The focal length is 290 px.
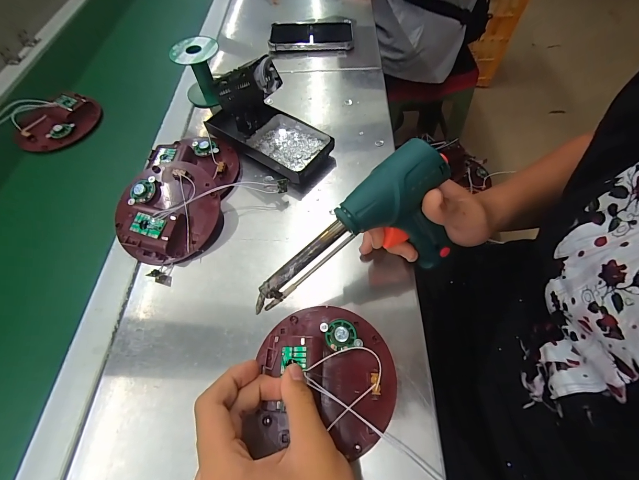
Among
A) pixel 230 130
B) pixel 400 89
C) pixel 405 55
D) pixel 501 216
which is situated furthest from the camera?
pixel 400 89

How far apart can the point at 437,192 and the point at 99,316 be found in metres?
0.338

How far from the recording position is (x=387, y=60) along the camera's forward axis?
0.797 m

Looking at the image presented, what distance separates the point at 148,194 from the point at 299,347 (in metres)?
0.245

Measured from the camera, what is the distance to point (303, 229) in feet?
1.105

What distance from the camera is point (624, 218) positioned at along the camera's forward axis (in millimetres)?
196

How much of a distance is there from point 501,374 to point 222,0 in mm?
907

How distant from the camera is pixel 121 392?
0.257 meters

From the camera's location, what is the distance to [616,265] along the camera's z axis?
0.610 feet

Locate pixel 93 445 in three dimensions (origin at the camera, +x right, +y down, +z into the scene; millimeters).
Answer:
(-186, 169, 239)

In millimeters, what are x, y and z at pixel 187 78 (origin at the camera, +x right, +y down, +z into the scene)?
(-215, -262, 473)

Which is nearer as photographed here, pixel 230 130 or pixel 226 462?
pixel 226 462

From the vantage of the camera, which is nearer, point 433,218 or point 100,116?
point 433,218

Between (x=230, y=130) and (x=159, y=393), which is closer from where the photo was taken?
(x=159, y=393)

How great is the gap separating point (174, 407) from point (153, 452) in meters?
0.033

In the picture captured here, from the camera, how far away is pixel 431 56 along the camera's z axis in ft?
2.625

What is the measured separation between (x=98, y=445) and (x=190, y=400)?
0.077 metres

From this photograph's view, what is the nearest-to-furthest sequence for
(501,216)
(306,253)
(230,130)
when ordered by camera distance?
(306,253) < (501,216) < (230,130)

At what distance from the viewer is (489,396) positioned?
342 millimetres

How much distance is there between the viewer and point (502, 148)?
1507 mm

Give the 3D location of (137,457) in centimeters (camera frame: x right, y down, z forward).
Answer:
(-14.6, 17.5, 23.4)

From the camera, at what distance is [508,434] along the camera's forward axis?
29.8cm

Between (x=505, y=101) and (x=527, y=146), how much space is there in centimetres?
27.2
